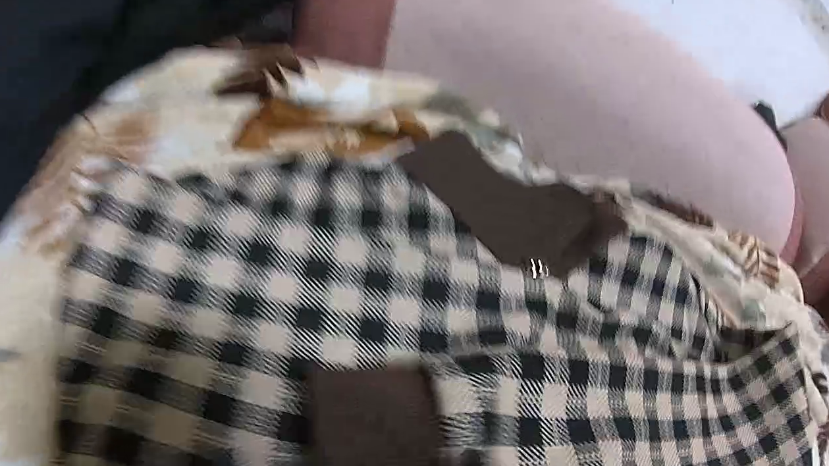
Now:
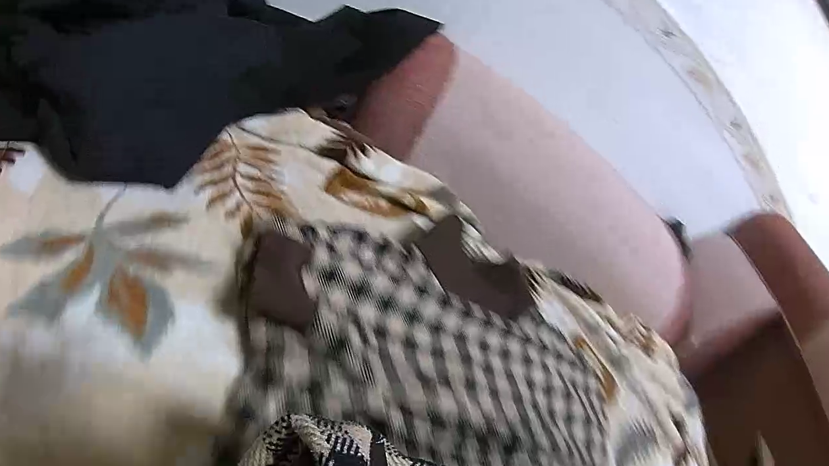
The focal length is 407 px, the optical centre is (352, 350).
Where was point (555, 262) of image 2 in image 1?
[641, 176]
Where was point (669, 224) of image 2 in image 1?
[758, 109]
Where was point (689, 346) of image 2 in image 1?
[811, 270]
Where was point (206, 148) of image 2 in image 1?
[42, 158]
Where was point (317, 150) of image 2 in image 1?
[216, 93]
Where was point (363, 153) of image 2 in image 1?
[297, 73]
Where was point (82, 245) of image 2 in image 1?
out of view
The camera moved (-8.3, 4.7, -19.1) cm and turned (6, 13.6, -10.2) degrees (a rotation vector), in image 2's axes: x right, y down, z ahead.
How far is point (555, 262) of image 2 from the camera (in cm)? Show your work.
Match in image 1: (641, 176)
Lens distortion: too large to triangulate
Estimated depth ≈ 62.0 cm
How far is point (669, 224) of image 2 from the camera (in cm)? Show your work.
Match in image 1: (758, 109)
Lens distortion: too large to triangulate
Estimated depth ≈ 77.3 cm
